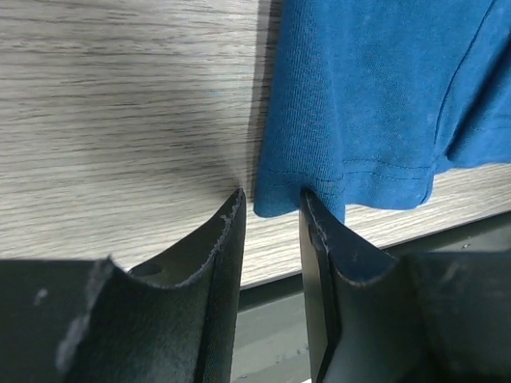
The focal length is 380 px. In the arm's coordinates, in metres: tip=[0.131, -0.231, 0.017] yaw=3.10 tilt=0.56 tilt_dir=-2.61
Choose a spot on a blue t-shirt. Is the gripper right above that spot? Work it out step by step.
Blue t-shirt: at (434, 44)
Spot straight below the gripper: (273, 199)
Error right in the picture ≈ 0.073 m
Error up in the picture ≈ 0.051 m
Picture right, in the arm's axes = (cos(yaw), sin(yaw)) = (cos(3.10), sin(3.10)) = (-0.999, 0.042)
Picture up, in the arm's axes = (-sin(yaw), cos(yaw)) = (-0.042, -0.999)
Move = error right × picture right + error up × picture up = 0.073 × (-0.999, 0.042) + 0.051 × (-0.042, -0.999) = (-0.075, -0.048) m
New position = tip + move = (0.131, -0.231) + (-0.075, -0.048) = (0.056, -0.279) m
Distance to move = √((-0.075)² + (-0.048)²) = 0.089 m
Lined up (within 0.02 m)? 0.089 ≥ 0.02, so no
